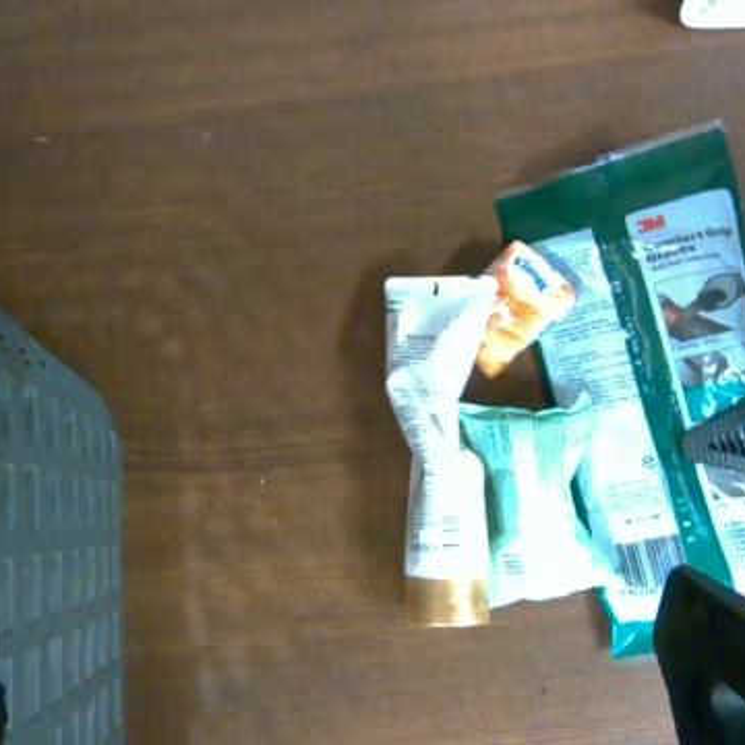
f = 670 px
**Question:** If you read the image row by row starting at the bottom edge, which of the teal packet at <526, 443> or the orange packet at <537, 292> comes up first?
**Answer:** The teal packet.

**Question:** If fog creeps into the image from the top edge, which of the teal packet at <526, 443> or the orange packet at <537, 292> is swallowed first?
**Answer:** The orange packet.

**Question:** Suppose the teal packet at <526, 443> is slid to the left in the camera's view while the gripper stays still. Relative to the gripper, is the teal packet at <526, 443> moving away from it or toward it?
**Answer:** Toward it.

